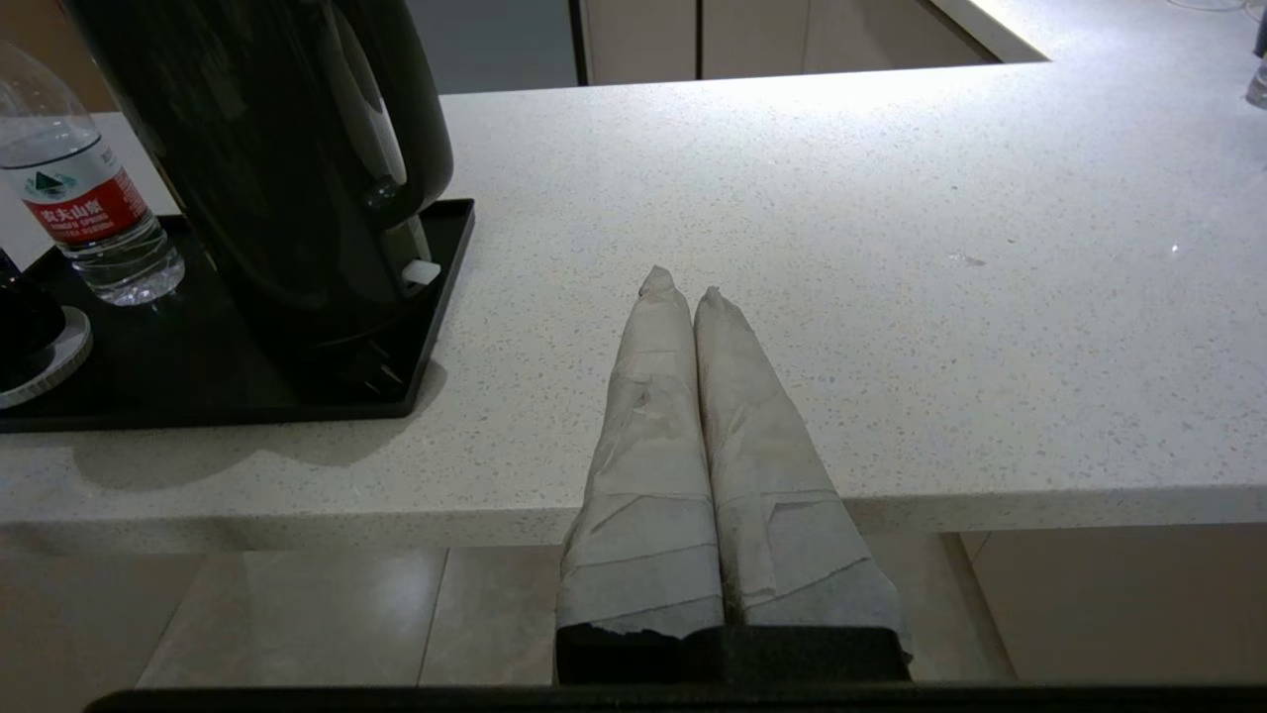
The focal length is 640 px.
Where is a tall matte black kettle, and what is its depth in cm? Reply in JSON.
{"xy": [265, 87], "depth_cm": 31.0}
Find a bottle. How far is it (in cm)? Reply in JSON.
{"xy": [63, 171], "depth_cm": 41.5}
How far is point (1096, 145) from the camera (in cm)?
56.5
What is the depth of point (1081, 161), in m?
0.547
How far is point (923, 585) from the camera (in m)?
1.110
